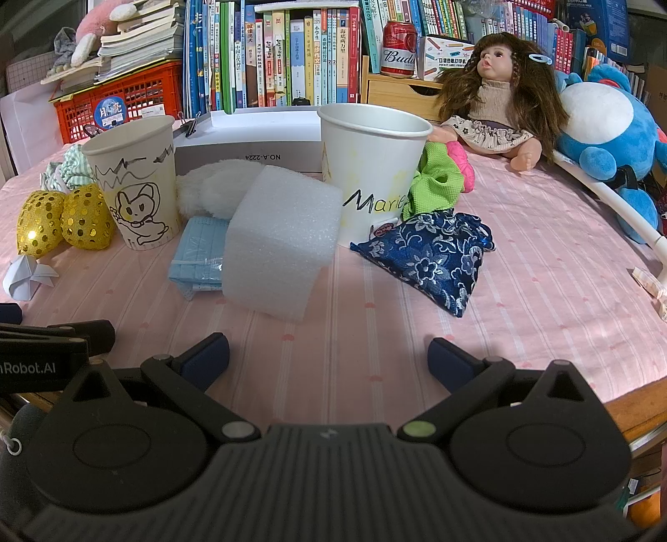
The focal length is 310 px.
Operator: Suppose a light puff of air blows the white foam block seen at [283, 228] slightly toward the camera's right. Do the white foam block seen at [283, 228] and the doll end up closer together or further apart? Format: JSON
Robot: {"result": "closer together"}
Operator: If an ultrasonic sensor beside the lens pinged both, which echo would return last: the doll or the white foam block seen at [283, 228]? Format: JSON
Robot: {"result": "the doll"}
Operator: From the camera's view, does putting your hand on the left side of the pink toy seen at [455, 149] and pushing move the pink toy toward the white foam block seen at [283, 228]? Format: JSON
Robot: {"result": "no"}
Operator: Trimming one side off the image so that the pink toy is cut out, which side goes, the right or left? Format: JSON
Robot: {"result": "right"}
Operator: Would the doll be on the left or right hand side of a person facing the camera head-on? Format: JSON
Robot: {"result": "left"}
Operator: If the white foam block seen at [283, 228] and the doll were slid sideways until both sat on one line of sight from the camera, which would be hidden behind the other, the white foam block seen at [283, 228] or the doll? Format: JSON
Robot: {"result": "the doll"}
